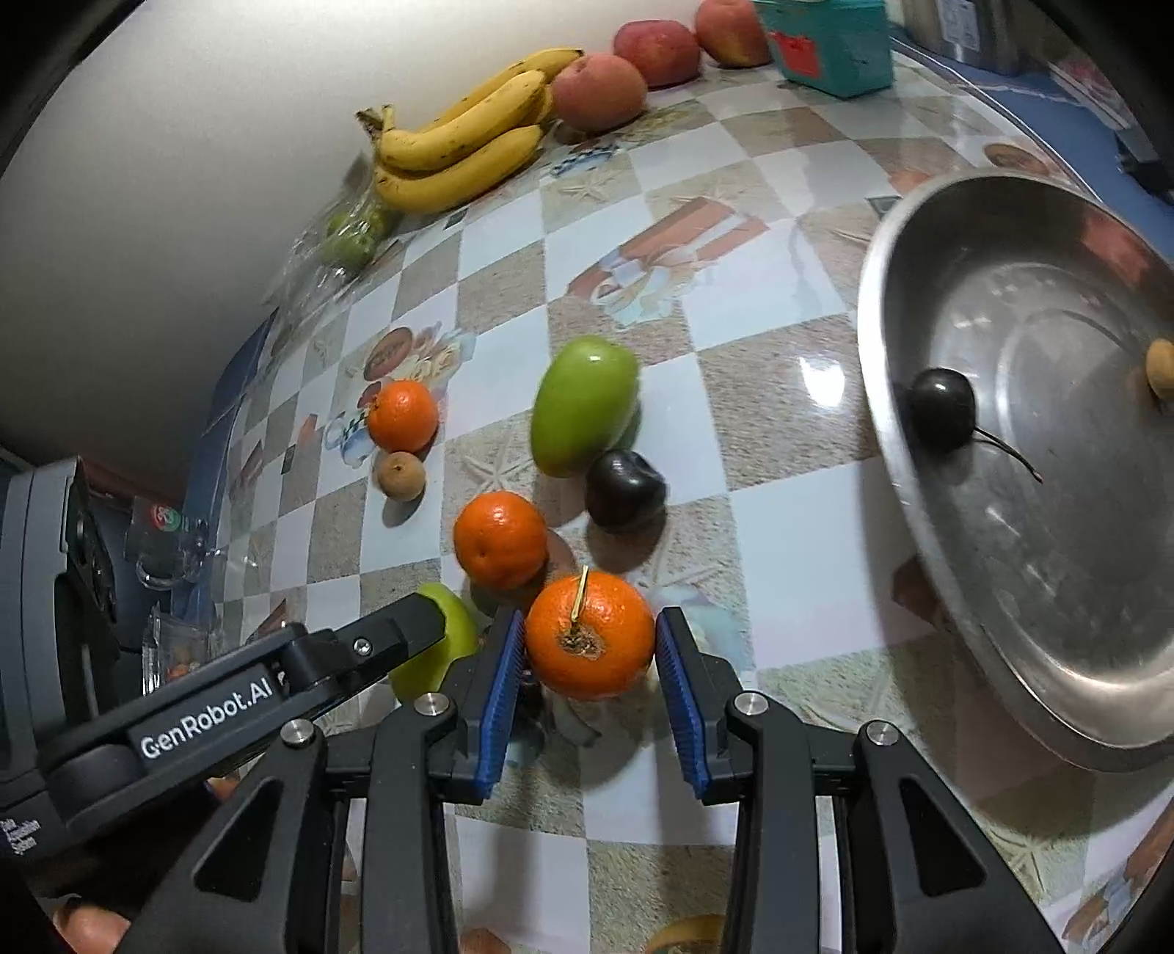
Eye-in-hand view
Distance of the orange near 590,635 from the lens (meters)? Its depth is about 0.111 meters.
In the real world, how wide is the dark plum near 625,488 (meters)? Close to 0.028 meters.
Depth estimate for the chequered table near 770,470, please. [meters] Roughly 0.146 meters from the viewpoint.
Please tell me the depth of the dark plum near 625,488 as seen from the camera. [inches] The camera is 5.8 inches from the dark plum near 625,488.
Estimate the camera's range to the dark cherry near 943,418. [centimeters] Close to 10.7 centimeters.
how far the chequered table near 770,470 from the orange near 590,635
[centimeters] Close to 8.5 centimeters.
